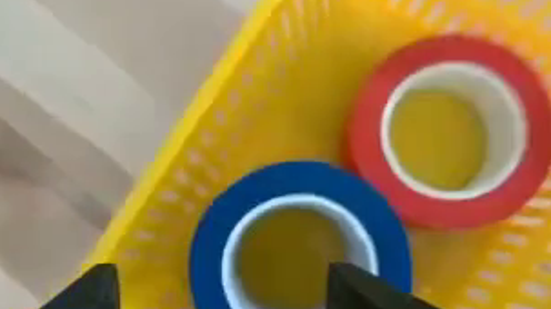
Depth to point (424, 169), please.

around 21.7 cm

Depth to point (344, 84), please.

around 22.1 cm

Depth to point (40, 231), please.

around 21.2 cm

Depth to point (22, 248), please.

around 21.1 cm

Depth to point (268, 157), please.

around 21.7 cm

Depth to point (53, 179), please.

around 21.5 cm

